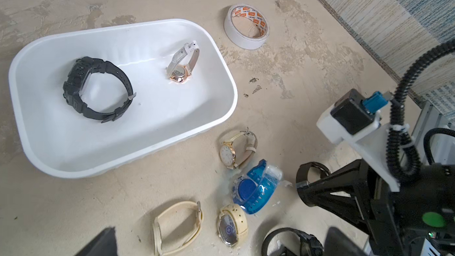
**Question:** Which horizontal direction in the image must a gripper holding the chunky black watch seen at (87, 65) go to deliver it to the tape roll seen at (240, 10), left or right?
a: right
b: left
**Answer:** a

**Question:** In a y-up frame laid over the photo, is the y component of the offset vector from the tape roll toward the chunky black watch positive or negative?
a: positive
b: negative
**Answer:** b

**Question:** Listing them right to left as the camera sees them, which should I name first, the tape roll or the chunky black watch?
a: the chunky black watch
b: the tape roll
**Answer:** b

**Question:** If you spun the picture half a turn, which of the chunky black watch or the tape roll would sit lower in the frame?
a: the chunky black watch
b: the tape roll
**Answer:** b

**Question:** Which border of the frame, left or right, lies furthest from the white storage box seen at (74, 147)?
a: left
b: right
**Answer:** b

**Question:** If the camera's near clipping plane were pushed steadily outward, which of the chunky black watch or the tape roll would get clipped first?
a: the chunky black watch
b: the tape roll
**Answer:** a

